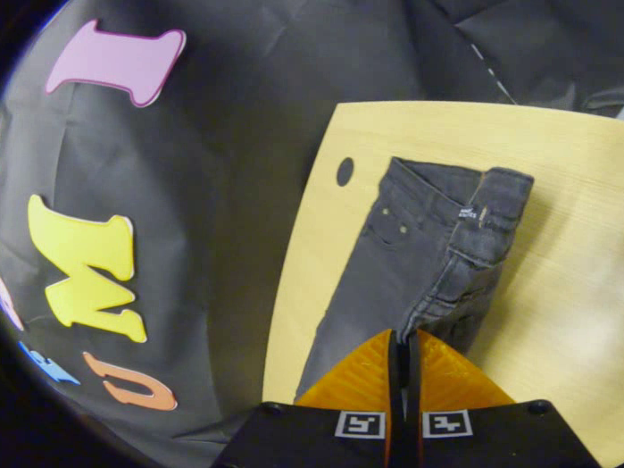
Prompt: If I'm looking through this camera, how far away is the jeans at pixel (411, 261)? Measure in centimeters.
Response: 32.1 centimeters

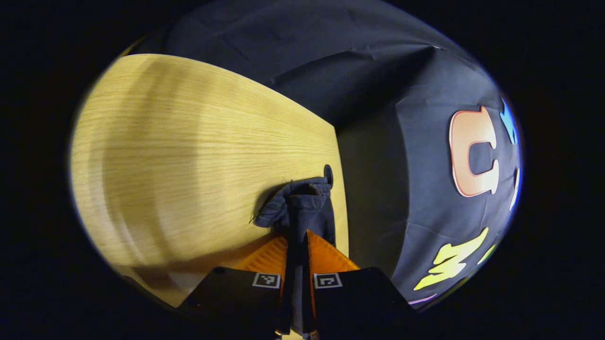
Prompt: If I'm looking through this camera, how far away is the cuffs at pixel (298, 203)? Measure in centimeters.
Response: 13.7 centimeters

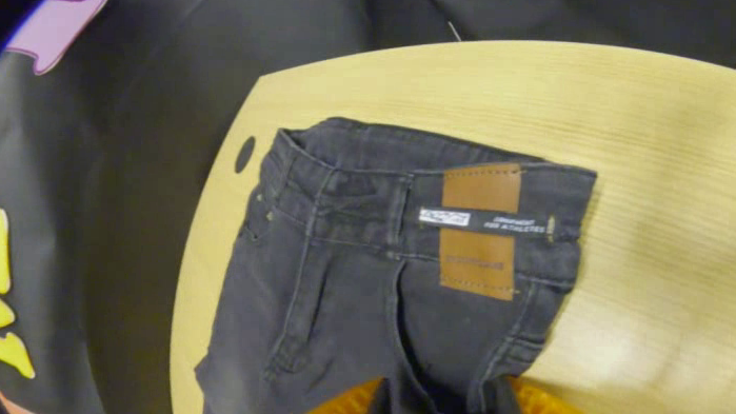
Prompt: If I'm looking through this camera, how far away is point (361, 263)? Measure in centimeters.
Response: 21.3 centimeters

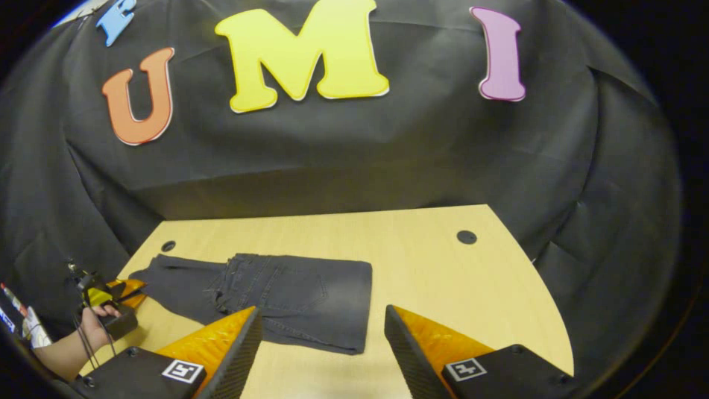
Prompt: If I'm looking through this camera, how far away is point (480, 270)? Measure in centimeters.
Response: 45.5 centimeters

